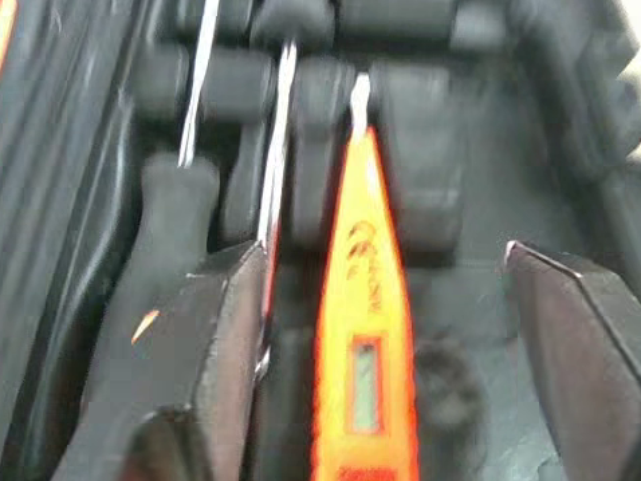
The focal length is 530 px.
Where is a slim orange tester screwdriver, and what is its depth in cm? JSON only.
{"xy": [366, 311], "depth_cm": 10.4}
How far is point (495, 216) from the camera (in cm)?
14.6
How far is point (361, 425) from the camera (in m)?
0.09
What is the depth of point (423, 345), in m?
0.12
